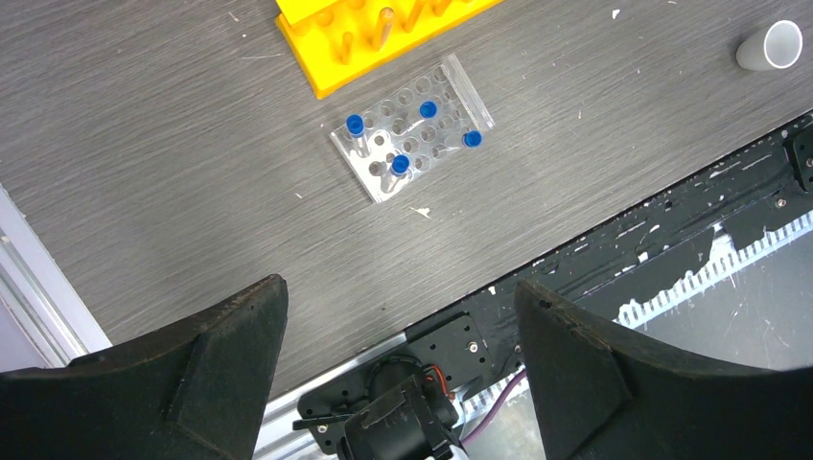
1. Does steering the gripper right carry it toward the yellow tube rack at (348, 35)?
nope
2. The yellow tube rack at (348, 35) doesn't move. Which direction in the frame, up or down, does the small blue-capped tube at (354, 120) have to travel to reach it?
up
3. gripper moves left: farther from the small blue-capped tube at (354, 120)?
nope
